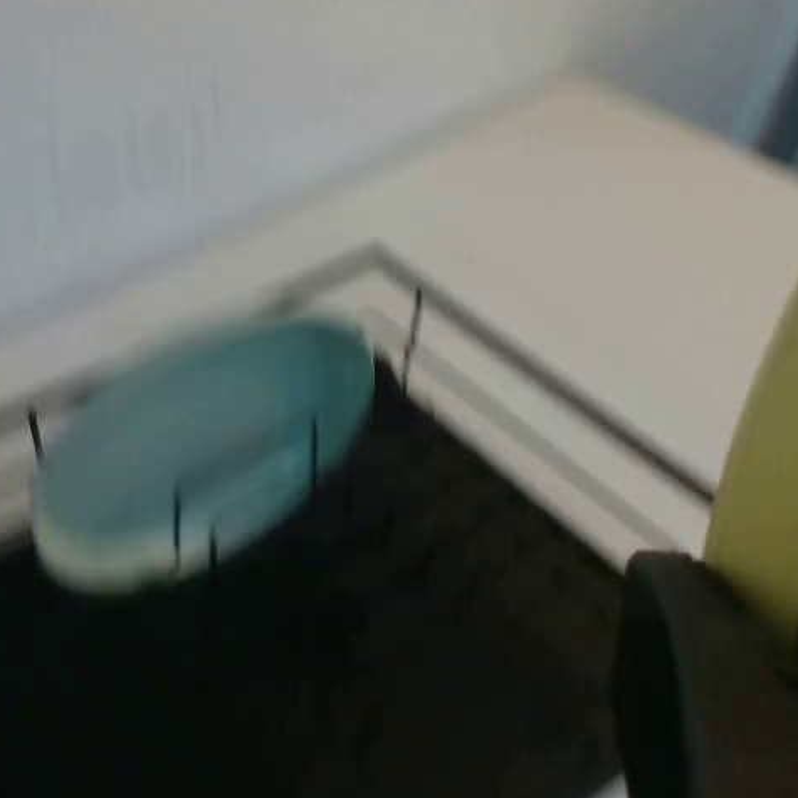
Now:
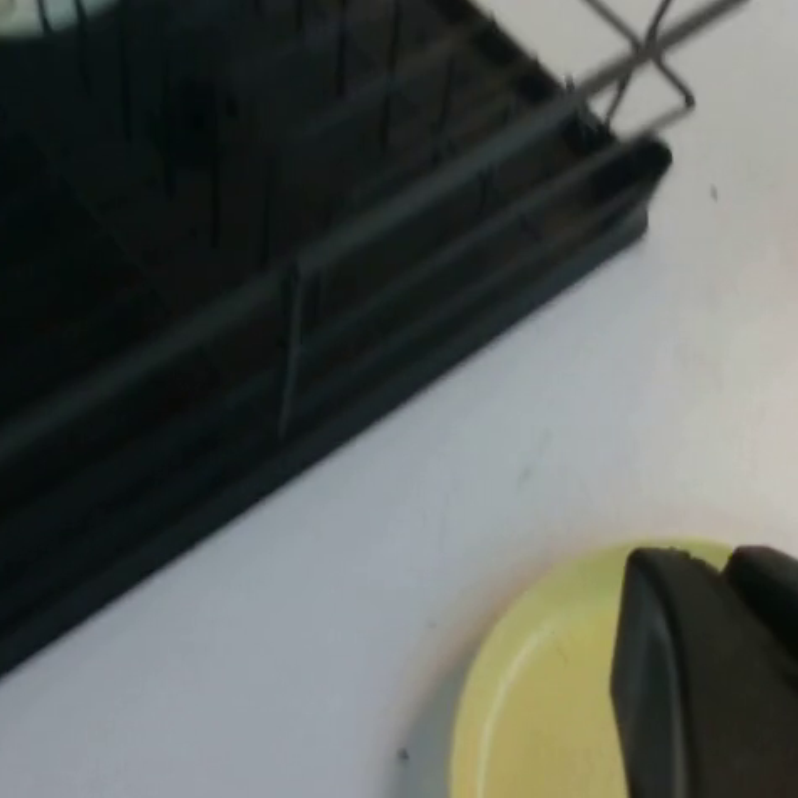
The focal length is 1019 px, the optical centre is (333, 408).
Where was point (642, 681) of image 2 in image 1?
on the gripper
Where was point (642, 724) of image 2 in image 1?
on the gripper
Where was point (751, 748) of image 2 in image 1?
on the gripper
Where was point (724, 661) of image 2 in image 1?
on the gripper
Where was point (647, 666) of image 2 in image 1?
on the gripper
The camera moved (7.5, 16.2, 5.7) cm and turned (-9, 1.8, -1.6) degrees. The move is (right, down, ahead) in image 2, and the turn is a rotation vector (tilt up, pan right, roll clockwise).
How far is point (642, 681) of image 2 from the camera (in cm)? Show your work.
Match in image 1: it moves with the camera, so can't triangulate
Depth by eye: about 10.5 cm
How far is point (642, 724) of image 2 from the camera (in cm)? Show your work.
Match in image 1: it moves with the camera, so can't triangulate
Depth by eye: about 10.5 cm
